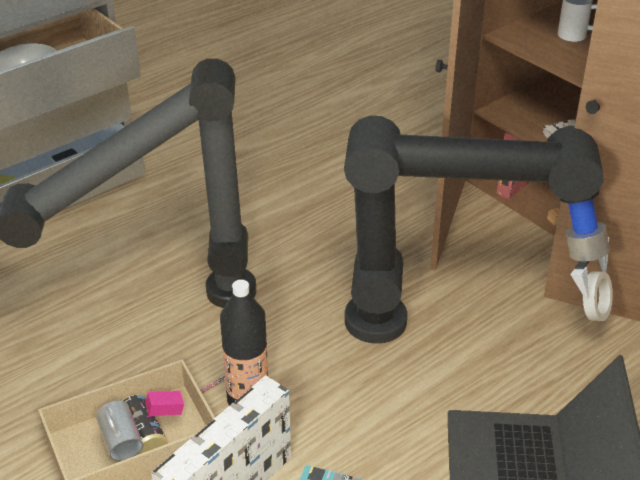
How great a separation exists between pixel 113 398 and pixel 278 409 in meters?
0.39

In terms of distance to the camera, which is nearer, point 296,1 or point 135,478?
point 135,478

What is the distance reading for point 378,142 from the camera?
194.2 cm

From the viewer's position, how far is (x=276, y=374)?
216.6cm

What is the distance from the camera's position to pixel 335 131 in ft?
9.51

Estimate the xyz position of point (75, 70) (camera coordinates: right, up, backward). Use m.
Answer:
(-0.563, 0.390, -2.354)

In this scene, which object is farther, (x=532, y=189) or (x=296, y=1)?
(x=296, y=1)

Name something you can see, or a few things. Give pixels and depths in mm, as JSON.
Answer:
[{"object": "block", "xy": [164, 403], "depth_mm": 1990}]

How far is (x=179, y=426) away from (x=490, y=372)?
66.1 cm

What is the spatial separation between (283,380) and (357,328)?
203 mm

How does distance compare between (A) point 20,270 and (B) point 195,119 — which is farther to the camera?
(A) point 20,270

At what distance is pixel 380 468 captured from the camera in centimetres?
197.3

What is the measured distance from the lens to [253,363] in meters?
2.00

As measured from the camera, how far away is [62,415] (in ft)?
6.64

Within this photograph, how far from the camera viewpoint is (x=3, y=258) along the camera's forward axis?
97.04 inches

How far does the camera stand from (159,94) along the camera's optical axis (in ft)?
10.03

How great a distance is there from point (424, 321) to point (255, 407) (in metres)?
0.59

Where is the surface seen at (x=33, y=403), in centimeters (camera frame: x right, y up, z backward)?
(-58.9, -33.6, -210.4)
